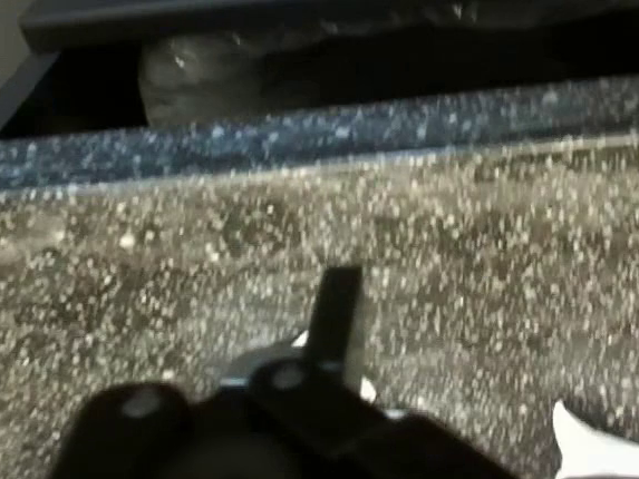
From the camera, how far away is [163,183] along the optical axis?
28.0cm

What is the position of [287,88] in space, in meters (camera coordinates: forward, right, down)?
(0.507, -0.019, -0.094)

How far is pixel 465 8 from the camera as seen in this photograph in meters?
0.418

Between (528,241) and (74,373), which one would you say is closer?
(528,241)

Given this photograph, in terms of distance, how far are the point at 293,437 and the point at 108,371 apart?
0.257m

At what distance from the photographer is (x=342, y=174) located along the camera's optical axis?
0.876 feet

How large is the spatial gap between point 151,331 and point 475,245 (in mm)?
132

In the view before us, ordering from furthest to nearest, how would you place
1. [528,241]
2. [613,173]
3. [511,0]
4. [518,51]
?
[518,51] → [511,0] → [528,241] → [613,173]

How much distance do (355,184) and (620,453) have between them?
0.597ft

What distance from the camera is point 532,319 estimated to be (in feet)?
0.993

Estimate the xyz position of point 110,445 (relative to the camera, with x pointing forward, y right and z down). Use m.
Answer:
(0.104, -0.024, 0.024)

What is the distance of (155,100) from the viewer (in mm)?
489

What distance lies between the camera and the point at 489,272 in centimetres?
28.9

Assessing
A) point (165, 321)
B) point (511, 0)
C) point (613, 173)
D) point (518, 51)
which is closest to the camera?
point (613, 173)

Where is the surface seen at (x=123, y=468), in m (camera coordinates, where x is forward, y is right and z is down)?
(0.100, -0.022, 0.026)

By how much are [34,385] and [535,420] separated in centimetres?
20.9

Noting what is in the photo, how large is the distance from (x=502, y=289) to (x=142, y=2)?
254 mm

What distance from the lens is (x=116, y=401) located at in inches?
4.36

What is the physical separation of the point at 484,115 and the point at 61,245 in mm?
155

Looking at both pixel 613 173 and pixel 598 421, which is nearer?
pixel 613 173

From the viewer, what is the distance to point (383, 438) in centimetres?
9.5

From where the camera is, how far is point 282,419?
10.9cm
